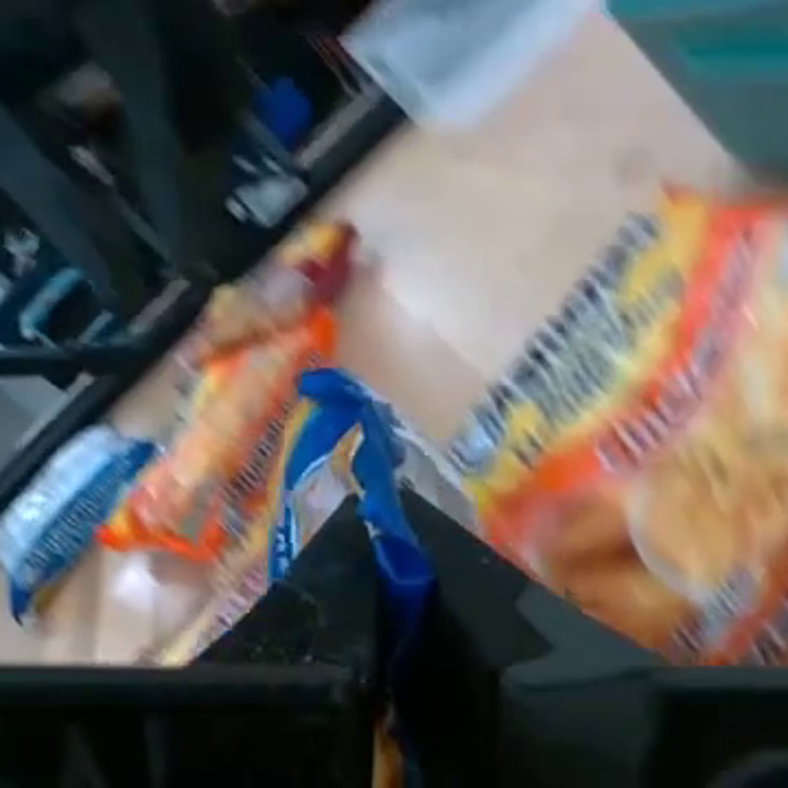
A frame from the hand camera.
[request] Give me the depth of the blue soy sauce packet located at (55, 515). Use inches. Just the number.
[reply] 17.7
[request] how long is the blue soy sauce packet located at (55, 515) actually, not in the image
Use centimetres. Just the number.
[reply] 11.3
